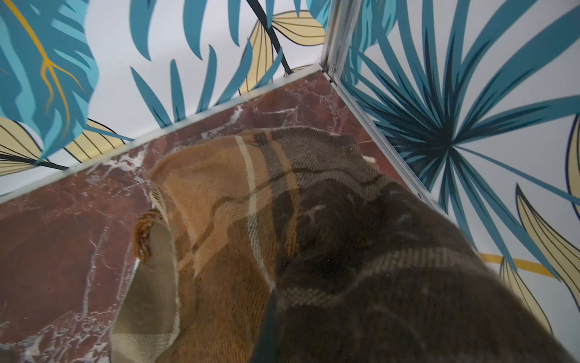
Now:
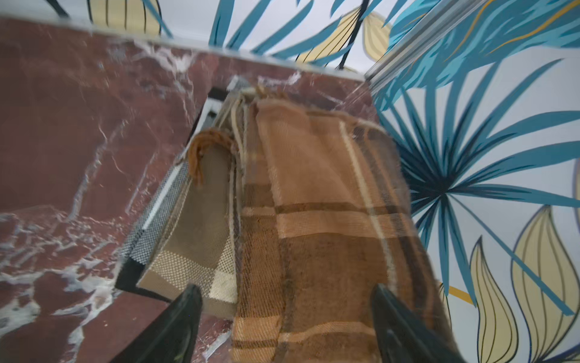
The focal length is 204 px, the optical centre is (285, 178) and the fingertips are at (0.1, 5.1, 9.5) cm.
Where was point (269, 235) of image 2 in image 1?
[190, 279]
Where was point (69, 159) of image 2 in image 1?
[76, 273]
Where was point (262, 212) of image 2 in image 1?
[187, 259]
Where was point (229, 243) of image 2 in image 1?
[179, 303]
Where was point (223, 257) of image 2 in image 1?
[176, 320]
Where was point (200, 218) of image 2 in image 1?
[149, 293]
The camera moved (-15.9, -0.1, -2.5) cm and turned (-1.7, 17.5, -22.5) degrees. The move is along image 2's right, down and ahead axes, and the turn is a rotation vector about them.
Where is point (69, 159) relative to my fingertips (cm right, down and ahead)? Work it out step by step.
Match in image 1: (76, 273)
Lens distortion: small
Corrected for the turn = (76, 273) rotated by (1.7, -17.5, 22.5) degrees = (-154, 166)
Parallax in x = -154 - 69 = -223 px
Pixels from centre = -154 - 285 = -439 px
Depth = (focal length × move right - pixels from centre × move ahead) / parallax = (204 × (-15.9) - (-439) × (-2.5)) / (-223) = (-3243.6 - 1097.5) / (-223) = -4341.1 / (-223) = 19.5 cm
Right of the camera = (x - centre x) × depth / focal length = (69 - 285) × 19.5 / 204 = -20.6 cm
Down from the camera = (y - centre y) × depth / focal length = (159 - 178) × 19.5 / 204 = -1.8 cm
From the fingertips = (right, down, depth) - fingertips = (-20.6, -1.8, 19.5) - (0.1, 5.1, 9.5) = (-20.7, -6.9, 10.0) cm
Would the fingertips close on that exact spot? no
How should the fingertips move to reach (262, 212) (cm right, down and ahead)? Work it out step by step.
Match in image 1: (187, 259)
Lens distortion: small
Corrected for the turn = (187, 259) rotated by (1.7, -17.5, 22.5) degrees = (65, 204)
Parallax in x = 65 - 262 = -197 px
Pixels from centre = 65 - 285 = -220 px
Depth = (focal length × move right - pixels from centre × move ahead) / parallax = (204 × (-15.9) - (-220) × (-2.5)) / (-197) = (-3243.6 - 550) / (-197) = -3793.6 / (-197) = 19.3 cm
Right of the camera ≈ -2.1 cm
Down from the camera ≈ 2.9 cm
From the fingertips = (right, down, depth) - fingertips = (-2.1, 2.9, 19.3) - (0.1, 5.1, 9.5) = (-2.2, -2.2, 9.8) cm
Would the fingertips close on that exact spot? no
